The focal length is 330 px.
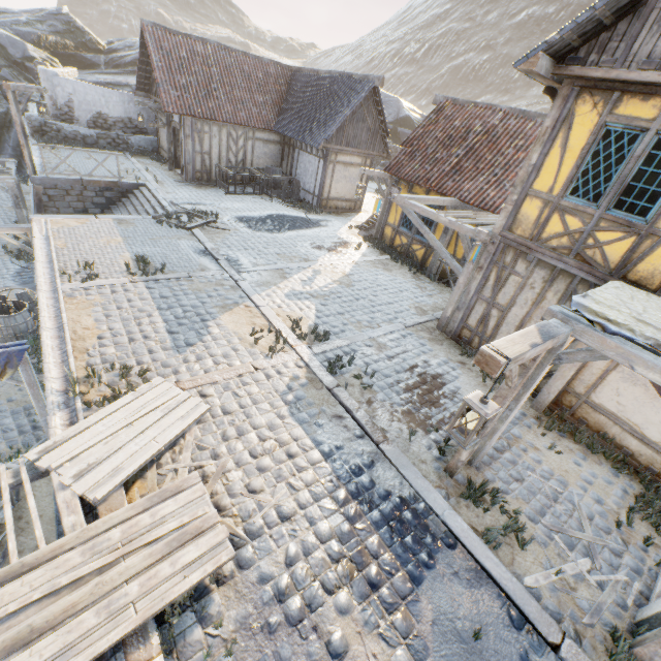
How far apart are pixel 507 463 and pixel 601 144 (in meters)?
6.00

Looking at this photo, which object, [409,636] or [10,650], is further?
[409,636]

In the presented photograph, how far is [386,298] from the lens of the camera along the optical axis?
1050cm

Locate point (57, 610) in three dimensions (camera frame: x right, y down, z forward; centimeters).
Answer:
(-253, 260, 306)

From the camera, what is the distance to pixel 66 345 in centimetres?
603

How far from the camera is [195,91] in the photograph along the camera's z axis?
51.1ft

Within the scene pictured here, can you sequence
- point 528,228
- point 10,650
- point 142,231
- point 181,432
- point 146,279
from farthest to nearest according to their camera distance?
point 142,231
point 146,279
point 528,228
point 181,432
point 10,650

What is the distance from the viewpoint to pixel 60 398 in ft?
17.0

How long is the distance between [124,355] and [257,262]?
5.46m

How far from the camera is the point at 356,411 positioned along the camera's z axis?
20.3 feet

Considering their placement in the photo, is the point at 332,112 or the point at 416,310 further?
the point at 332,112

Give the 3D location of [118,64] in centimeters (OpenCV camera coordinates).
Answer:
(-1783, -2234, 2777)

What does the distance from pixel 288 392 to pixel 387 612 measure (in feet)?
11.6

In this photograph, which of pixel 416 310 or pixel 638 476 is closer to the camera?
pixel 638 476

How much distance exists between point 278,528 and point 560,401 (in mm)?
6610

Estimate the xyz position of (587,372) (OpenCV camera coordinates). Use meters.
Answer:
(5.31, 0.86, 6.83)

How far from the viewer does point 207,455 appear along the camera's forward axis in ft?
16.1

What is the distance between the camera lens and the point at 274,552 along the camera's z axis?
160 inches

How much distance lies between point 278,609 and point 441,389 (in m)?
5.09

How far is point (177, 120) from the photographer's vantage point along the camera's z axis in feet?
53.4

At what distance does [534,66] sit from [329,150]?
1133 centimetres

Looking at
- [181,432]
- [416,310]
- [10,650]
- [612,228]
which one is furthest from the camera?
[416,310]

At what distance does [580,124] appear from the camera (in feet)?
20.1
